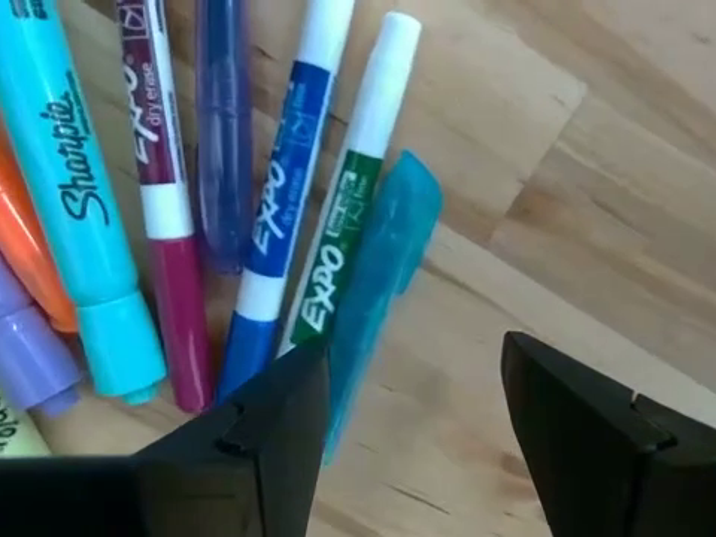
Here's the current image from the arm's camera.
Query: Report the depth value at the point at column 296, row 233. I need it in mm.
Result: Close to 117 mm.
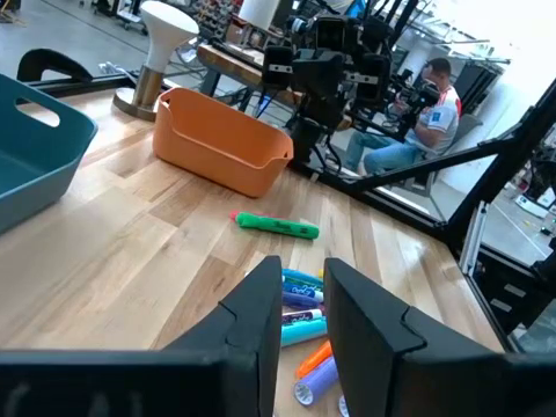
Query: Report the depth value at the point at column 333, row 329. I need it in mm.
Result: Close to 94 mm.
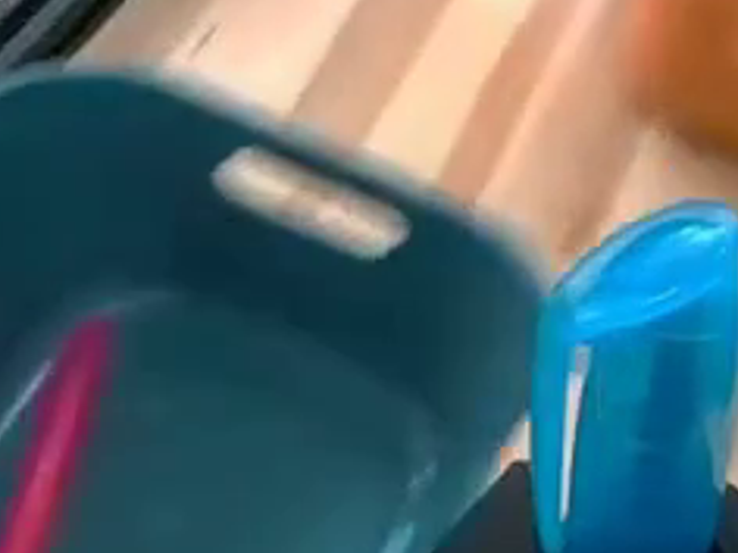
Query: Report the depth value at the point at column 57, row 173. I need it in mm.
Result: Close to 265 mm.
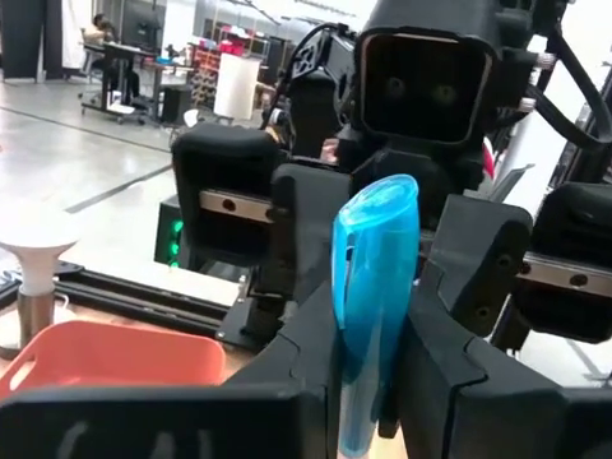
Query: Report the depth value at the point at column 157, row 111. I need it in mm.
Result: Close to 5068 mm.
